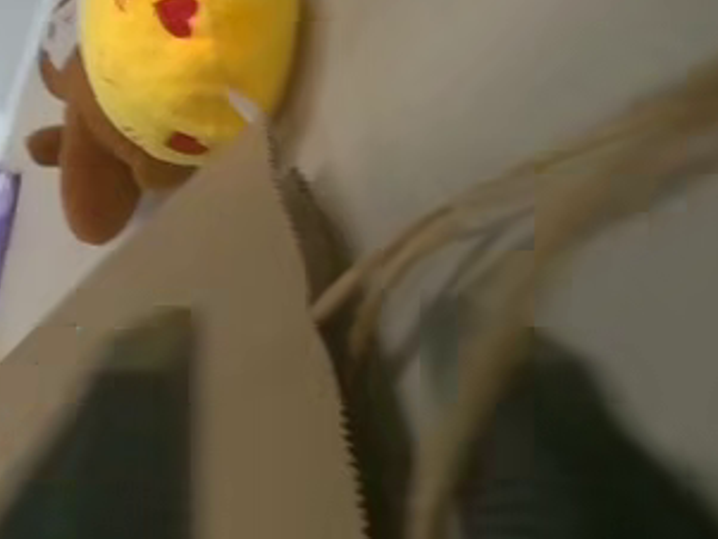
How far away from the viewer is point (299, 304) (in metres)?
0.16

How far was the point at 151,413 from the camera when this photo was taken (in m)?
0.08

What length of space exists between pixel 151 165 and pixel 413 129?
148 millimetres

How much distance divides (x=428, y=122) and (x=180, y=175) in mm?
143

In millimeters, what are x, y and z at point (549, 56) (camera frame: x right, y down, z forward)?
(29, -33, 150)

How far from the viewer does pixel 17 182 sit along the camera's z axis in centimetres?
70.8

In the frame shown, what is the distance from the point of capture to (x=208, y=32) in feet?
0.77

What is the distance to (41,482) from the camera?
2.78 inches

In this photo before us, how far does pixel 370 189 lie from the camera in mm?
192

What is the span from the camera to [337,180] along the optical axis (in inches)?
8.09

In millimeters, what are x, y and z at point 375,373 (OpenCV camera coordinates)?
(2, 17, 157)

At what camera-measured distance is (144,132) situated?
26.0cm

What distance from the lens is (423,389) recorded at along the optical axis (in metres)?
0.14

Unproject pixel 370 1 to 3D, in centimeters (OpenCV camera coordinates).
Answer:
(0.2, -6.0, 21.5)
